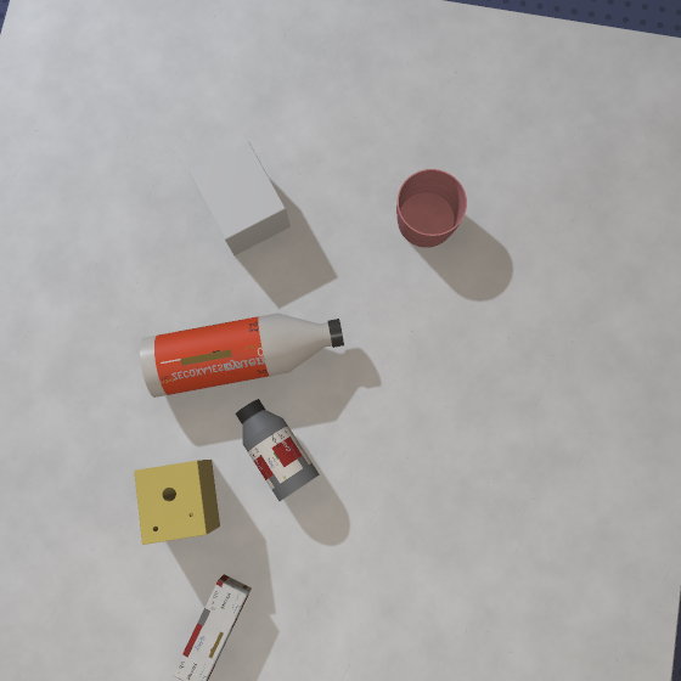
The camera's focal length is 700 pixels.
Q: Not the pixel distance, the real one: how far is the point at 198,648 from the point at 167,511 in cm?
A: 14.6 centimetres
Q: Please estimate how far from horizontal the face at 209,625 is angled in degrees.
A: 0 deg
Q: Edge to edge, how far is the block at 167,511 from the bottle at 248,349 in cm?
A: 7.4 centimetres
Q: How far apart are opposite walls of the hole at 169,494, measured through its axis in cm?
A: 1.4 centimetres
